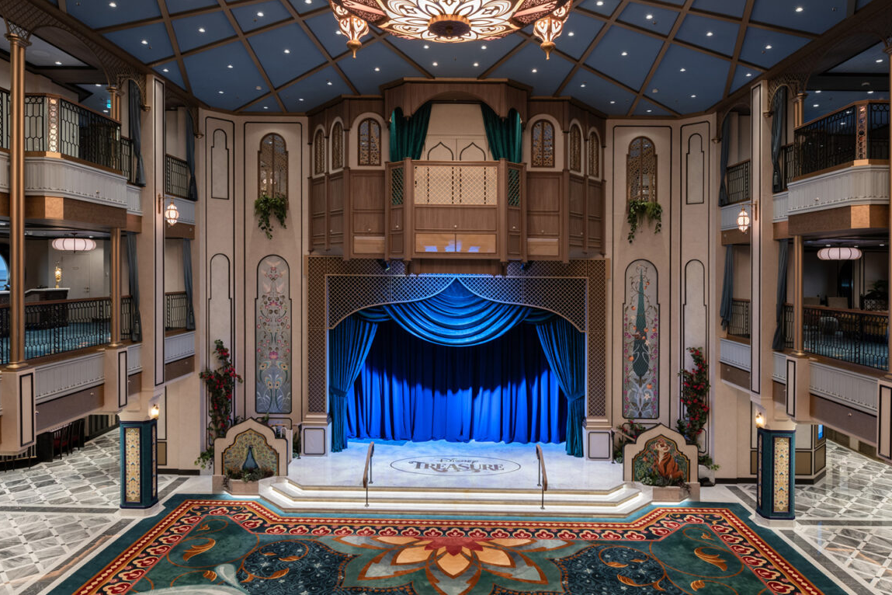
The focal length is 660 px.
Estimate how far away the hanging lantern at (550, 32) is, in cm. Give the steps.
Edges: (571, 1), (546, 58)
True span ≈ 31.2 cm
Apparent span = √((571 - 546)² + (58 - 1)²) = 62 px
Depth = focal length · true span / apparent span = 660 · 31.2 / 62 = 332.1 cm
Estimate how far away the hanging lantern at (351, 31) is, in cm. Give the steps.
Edges: (330, 0), (356, 57)
True span ≈ 31.8 cm
Apparent span = √((356 - 330)² + (57 - 0)²) = 63 px
Depth = focal length · true span / apparent span = 660 · 31.8 / 63 = 333.1 cm
